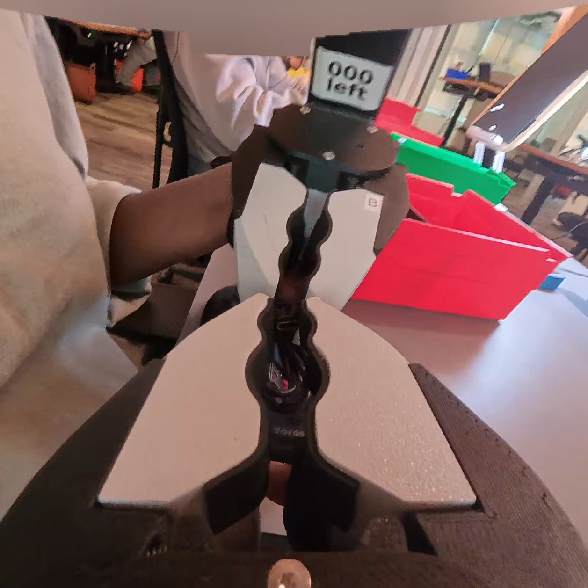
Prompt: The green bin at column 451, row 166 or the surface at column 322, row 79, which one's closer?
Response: Of the two, the surface at column 322, row 79 and the green bin at column 451, row 166, the one nearest the camera is the surface at column 322, row 79.

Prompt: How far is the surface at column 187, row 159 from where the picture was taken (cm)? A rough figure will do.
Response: The scene depth at the surface at column 187, row 159 is 100 centimetres.

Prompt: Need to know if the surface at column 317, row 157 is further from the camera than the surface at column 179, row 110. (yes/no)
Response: no

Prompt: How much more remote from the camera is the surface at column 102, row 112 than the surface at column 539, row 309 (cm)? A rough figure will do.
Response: The range offset of the surface at column 102, row 112 beyond the surface at column 539, row 309 is 298 centimetres.

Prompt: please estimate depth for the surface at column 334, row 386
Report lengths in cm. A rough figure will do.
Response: The camera's distance to the surface at column 334, row 386 comes out to 9 centimetres.

